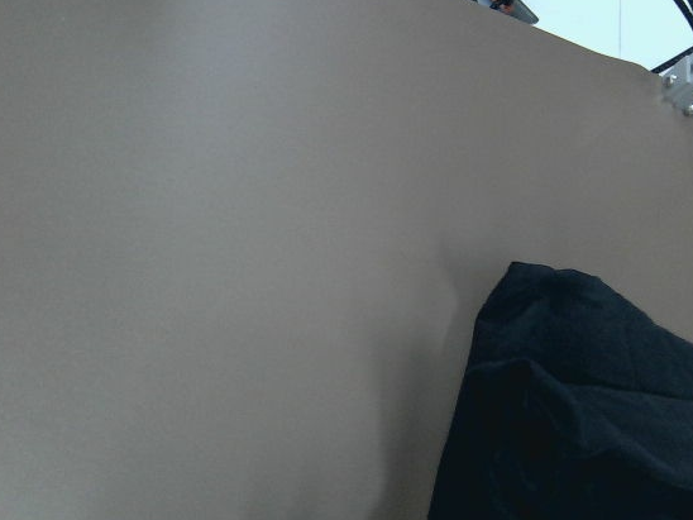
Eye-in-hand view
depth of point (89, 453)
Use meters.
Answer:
0.239 meters.
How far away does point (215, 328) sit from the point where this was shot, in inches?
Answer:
10.8 inches.
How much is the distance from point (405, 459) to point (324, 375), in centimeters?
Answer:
5.4 centimeters.
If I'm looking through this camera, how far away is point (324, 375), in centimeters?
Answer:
27.9 centimeters.
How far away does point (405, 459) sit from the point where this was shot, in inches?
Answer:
10.8 inches.
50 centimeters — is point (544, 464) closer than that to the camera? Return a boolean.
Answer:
True
